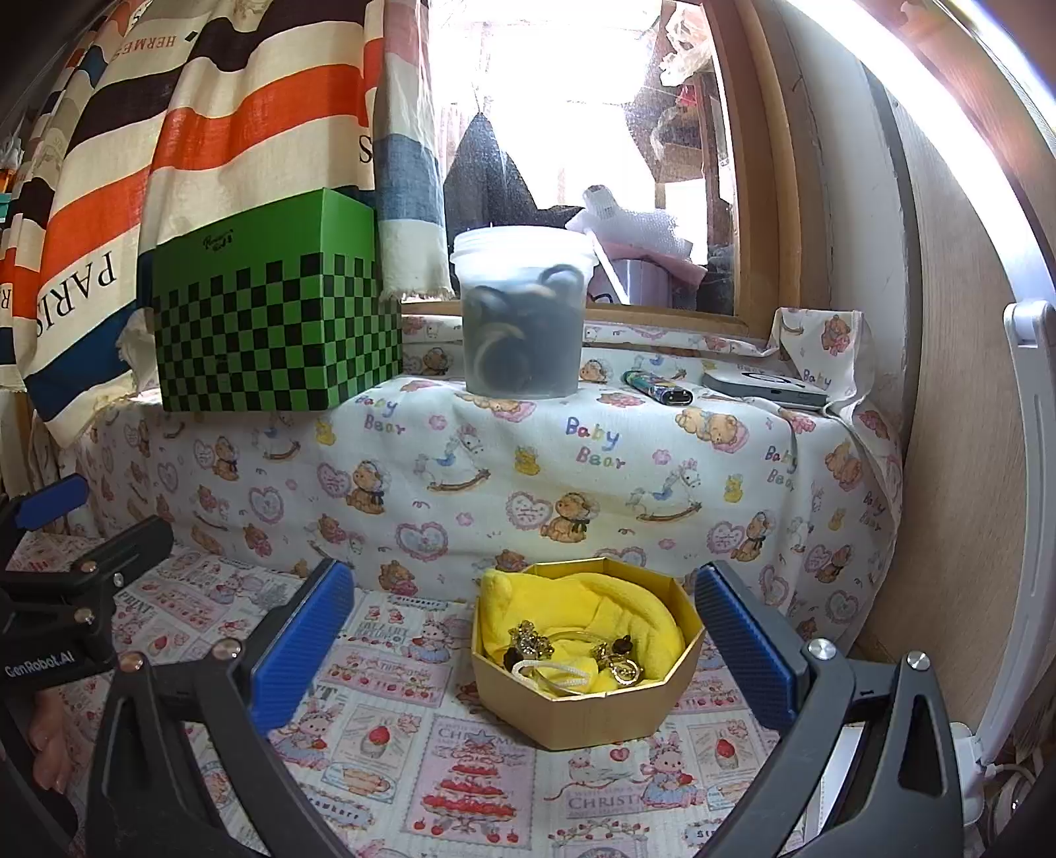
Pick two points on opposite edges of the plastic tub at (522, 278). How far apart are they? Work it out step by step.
Real size: about 7.5 cm
Edge pixels: (462, 312), (583, 312)
Size in pixels = 583 - 462 = 121 px
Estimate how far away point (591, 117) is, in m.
0.576
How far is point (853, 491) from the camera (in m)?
0.223
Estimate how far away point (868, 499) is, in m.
0.226
